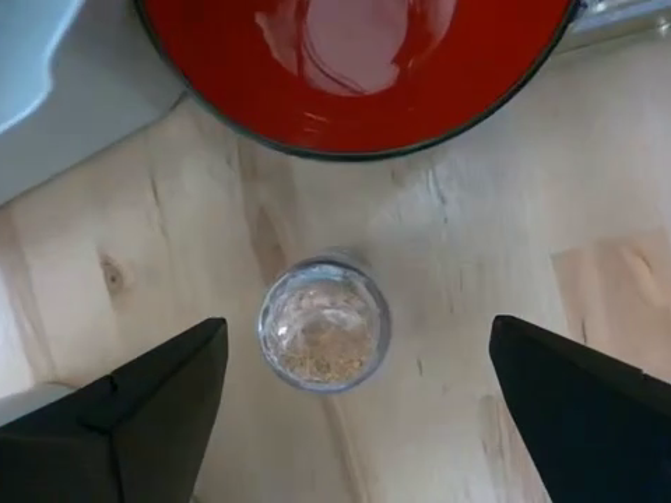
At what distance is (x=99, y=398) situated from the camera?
0.07 m

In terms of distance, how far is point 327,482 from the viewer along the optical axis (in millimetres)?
184

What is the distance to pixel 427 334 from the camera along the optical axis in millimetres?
179

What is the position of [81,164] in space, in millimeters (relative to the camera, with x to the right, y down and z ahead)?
(-104, -36, 181)

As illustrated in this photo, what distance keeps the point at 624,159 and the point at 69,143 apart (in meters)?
0.20

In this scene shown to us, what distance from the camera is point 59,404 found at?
0.209 feet

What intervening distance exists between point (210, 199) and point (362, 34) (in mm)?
84

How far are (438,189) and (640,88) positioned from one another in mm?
83

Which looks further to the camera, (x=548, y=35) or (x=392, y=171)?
(x=392, y=171)

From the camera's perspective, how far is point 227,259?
18.1 centimetres

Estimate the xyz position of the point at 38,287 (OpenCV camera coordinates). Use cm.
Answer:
(-12.5, 1.5, 18.5)

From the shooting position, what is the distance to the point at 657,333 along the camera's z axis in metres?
0.18

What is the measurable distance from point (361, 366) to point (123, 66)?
0.11 m

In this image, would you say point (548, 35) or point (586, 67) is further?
point (586, 67)

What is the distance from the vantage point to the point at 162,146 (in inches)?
7.07

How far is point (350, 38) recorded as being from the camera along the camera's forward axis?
0.14 m

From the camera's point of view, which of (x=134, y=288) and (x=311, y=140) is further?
(x=134, y=288)
